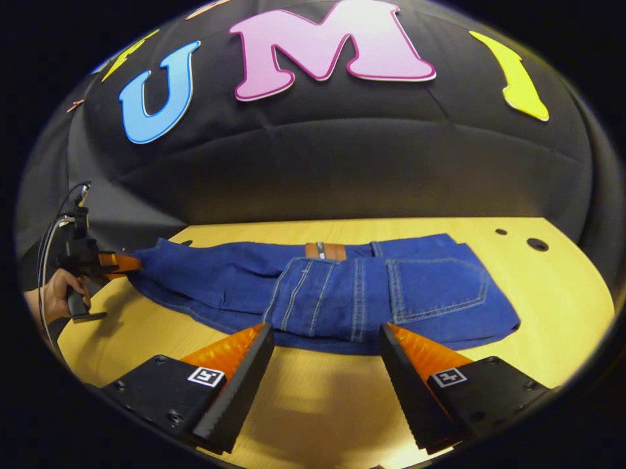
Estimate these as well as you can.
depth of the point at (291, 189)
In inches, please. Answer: 17.8 in or so.
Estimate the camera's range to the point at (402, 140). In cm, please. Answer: Roughly 31.7 cm from the viewpoint.
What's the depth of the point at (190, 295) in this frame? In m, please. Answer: Close to 0.286 m.
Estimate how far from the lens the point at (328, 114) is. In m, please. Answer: Its depth is about 0.312 m.
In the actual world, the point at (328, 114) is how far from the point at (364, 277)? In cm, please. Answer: roughly 31.2 cm
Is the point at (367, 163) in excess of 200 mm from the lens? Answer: Yes
